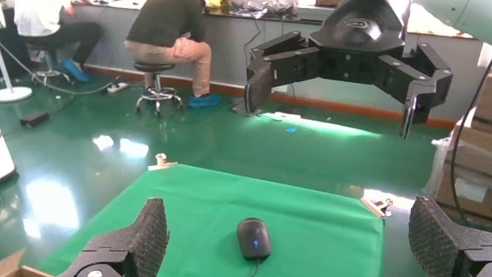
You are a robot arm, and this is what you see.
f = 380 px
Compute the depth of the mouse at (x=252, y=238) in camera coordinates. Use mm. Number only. 756
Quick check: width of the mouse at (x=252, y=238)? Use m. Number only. 0.065
